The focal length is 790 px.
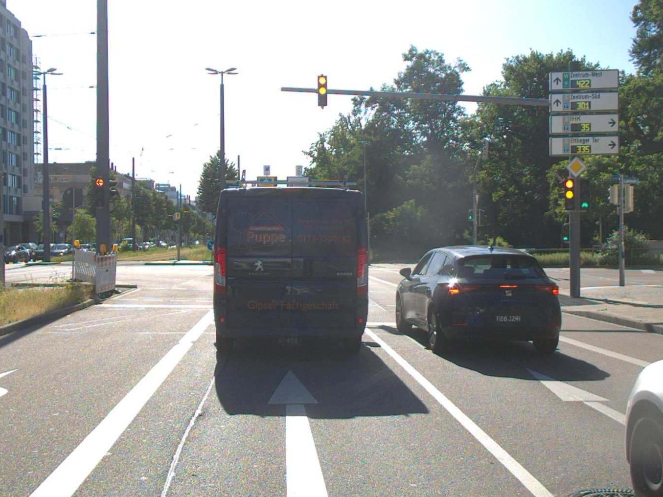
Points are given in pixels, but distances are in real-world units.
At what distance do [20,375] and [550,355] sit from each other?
22.1 ft

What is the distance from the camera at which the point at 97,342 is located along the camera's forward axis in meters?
11.7

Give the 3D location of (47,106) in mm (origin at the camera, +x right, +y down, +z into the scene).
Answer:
(-19113, -9087, 52586)

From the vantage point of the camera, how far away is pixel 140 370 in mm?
9372

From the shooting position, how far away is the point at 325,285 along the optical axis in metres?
10.2

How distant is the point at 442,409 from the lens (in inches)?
288

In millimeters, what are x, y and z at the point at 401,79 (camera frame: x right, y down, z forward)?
(6522, -14965, 73797)

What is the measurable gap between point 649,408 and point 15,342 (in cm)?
958

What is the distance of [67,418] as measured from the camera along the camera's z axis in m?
6.77

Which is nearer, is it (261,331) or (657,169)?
(261,331)

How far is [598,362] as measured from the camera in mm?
10226

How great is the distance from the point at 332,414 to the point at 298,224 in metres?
3.46

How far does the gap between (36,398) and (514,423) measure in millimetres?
4459

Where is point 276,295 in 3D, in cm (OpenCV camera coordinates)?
(-70, 57, 1005)

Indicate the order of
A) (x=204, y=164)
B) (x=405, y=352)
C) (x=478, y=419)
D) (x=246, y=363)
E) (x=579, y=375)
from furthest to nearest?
(x=204, y=164) > (x=405, y=352) > (x=246, y=363) > (x=579, y=375) > (x=478, y=419)

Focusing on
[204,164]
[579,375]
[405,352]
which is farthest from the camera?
[204,164]

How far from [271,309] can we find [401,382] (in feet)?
7.38

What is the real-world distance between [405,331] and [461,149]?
2539 inches

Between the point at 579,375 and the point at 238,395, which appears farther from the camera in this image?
the point at 579,375

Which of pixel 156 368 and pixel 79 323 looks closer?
pixel 156 368

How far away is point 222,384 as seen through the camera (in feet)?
27.9

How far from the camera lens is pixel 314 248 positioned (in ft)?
33.4

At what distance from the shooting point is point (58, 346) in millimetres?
11277
